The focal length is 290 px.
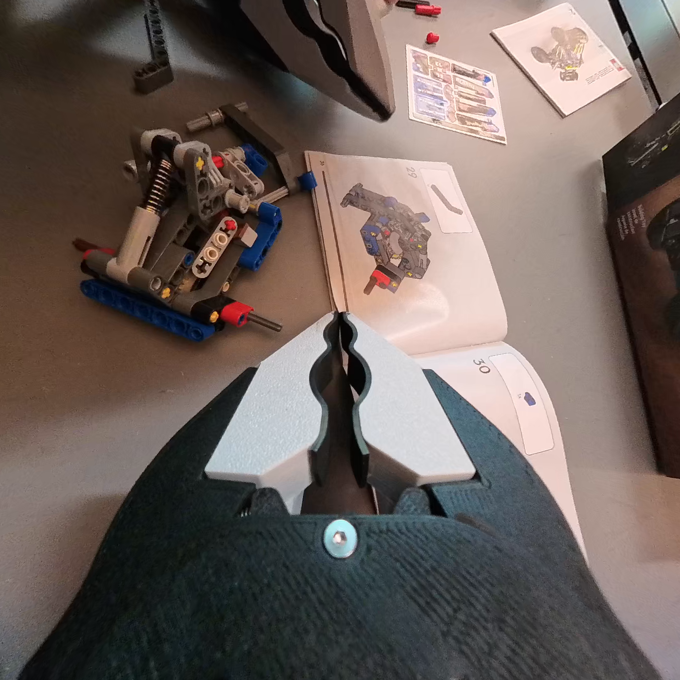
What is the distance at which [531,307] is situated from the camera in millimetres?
191

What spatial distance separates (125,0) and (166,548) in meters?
0.29

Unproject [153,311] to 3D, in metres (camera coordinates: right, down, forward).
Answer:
(-0.076, -0.011, 0.116)

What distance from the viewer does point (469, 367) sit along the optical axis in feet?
0.51

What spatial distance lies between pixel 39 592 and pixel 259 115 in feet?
0.82

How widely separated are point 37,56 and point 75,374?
177mm

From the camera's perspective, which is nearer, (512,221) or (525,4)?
(512,221)

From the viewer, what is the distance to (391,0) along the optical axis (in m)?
0.15

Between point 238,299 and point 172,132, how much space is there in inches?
2.74

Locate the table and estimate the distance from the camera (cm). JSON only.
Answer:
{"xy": [109, 386], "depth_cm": 12.3}

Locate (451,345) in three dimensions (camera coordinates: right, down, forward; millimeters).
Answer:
(66, 3, 169)

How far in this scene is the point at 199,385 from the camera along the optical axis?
0.432 ft

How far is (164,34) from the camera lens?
0.560 feet

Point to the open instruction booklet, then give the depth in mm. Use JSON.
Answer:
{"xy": [404, 235], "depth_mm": 181}

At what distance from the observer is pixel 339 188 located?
0.585 ft

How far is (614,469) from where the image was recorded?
173 millimetres

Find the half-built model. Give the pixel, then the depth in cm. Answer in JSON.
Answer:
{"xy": [183, 235], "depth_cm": 11.7}

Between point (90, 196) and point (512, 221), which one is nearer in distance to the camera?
point (90, 196)

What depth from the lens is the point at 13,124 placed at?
0.463 feet

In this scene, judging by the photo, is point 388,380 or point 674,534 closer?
point 388,380
